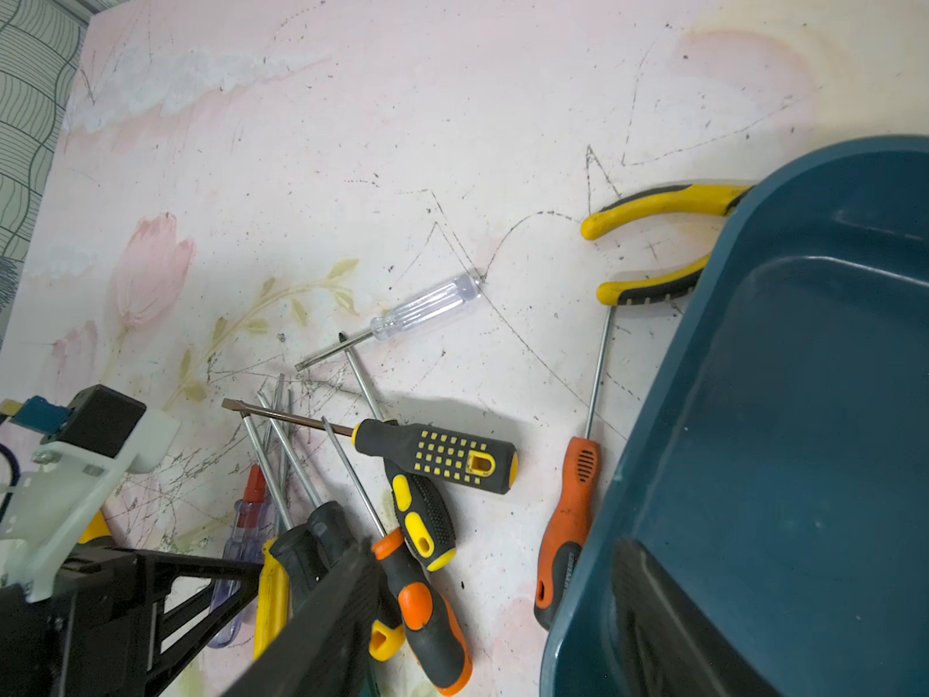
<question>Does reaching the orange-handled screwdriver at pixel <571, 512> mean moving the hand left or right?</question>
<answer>Easy: right.</answer>
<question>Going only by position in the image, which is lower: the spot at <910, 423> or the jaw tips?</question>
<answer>The jaw tips are lower in the image.</answer>
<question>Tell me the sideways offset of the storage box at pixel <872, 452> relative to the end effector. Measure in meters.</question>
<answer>Roughly 0.166m to the right for the storage box at pixel <872, 452>.</answer>
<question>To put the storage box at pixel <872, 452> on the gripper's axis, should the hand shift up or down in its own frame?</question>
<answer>For pointing at the storage box at pixel <872, 452>, the required vertical shift in the gripper's frame is down.</answer>
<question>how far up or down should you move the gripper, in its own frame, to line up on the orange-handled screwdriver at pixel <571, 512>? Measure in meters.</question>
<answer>The up/down move of the end effector in its own frame that lines it up with the orange-handled screwdriver at pixel <571, 512> is 0.067m down.</answer>
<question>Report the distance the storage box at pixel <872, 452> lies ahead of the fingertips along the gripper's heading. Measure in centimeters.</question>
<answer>7.1cm ahead.</answer>
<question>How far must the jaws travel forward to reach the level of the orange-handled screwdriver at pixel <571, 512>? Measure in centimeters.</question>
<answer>The orange-handled screwdriver at pixel <571, 512>: 7.5cm.</answer>
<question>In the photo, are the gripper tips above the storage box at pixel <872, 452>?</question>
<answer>No.</answer>
